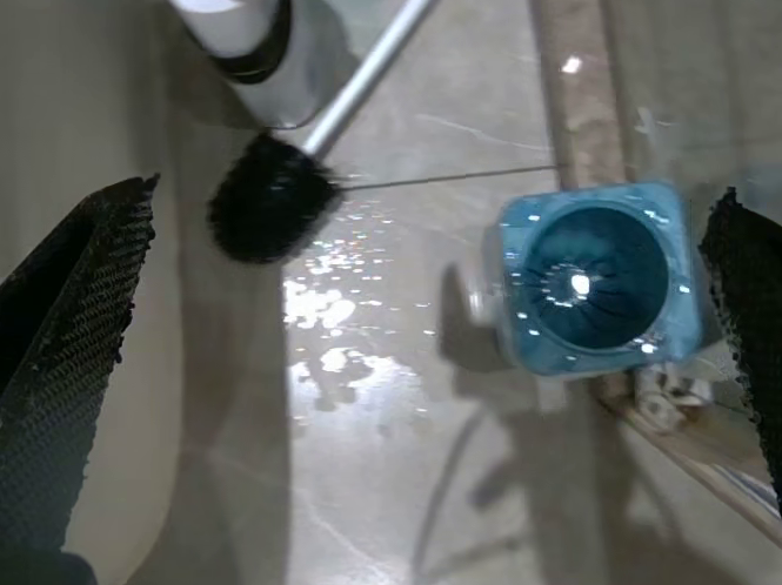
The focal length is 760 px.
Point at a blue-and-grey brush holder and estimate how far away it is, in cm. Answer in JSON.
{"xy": [590, 244], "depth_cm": 43.7}
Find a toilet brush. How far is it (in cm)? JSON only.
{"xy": [276, 194], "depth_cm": 56.1}
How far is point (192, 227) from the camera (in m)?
0.613
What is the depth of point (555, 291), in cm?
43.4
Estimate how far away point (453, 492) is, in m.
0.585
